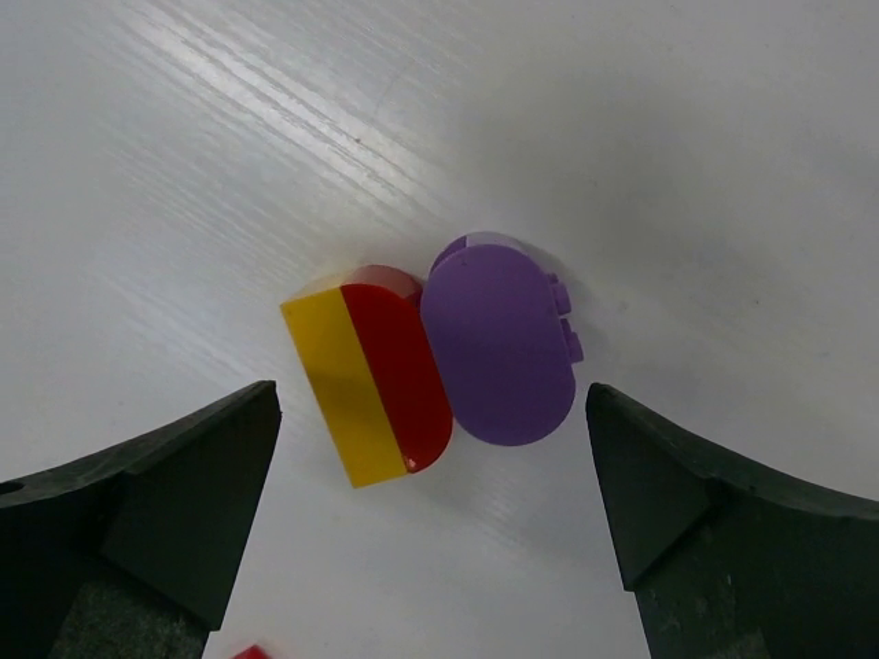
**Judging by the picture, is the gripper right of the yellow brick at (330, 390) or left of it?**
right

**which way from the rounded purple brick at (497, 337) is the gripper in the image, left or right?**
left

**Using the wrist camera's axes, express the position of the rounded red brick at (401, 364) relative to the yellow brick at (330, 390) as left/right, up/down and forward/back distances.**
right: 2.2 centimetres, up: 0.8 centimetres, back: 0.3 centimetres

